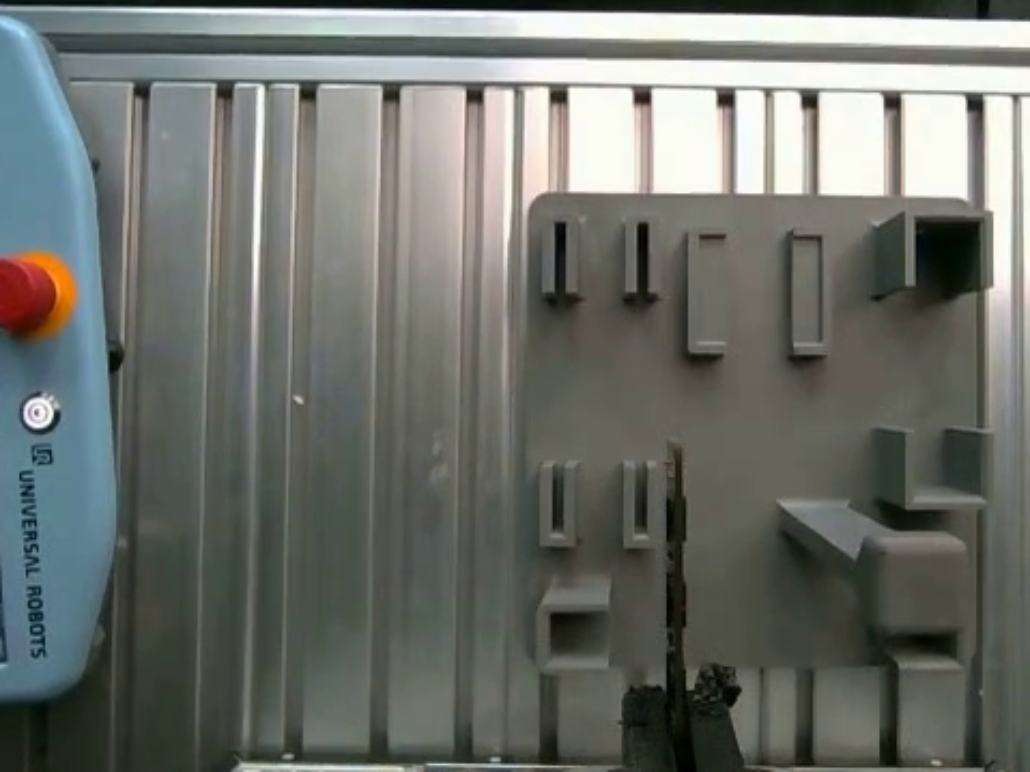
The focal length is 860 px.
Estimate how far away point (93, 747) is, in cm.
39.1
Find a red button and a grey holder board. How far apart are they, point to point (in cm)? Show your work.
Red button: at (11, 293), depth ≈ 33.6 cm
Grey holder board: at (757, 351), depth ≈ 39.1 cm
Gap across the image ≈ 30.6 cm
Depth gap = 39.1 - 33.6 = 5.5 cm
Straight-line distance = sqrt(gap across the image^2 + depth gap^2) = sqrt(30.6^2 + 5.5^2) = 31.1 cm
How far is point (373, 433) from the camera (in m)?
0.395
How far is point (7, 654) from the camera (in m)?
0.356
